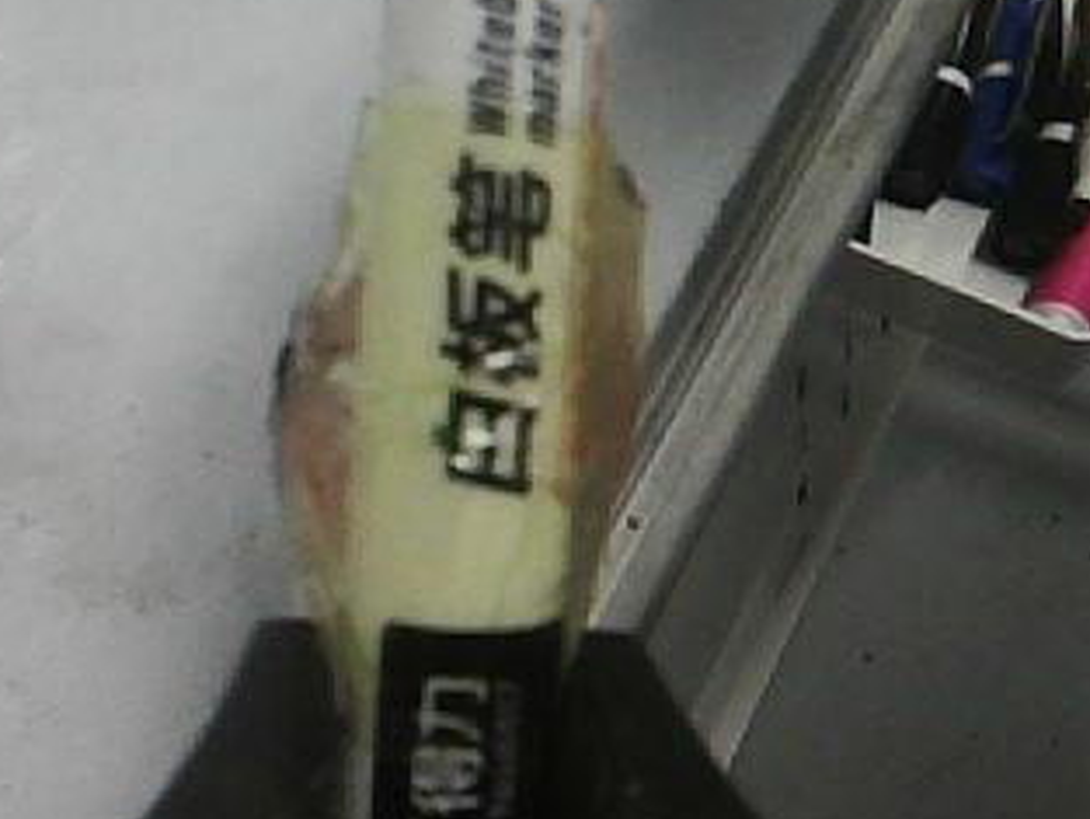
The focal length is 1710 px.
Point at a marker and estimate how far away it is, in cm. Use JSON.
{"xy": [461, 353], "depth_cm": 11.2}
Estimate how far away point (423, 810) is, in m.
0.107
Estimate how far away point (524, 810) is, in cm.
11.0
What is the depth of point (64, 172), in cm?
19.3
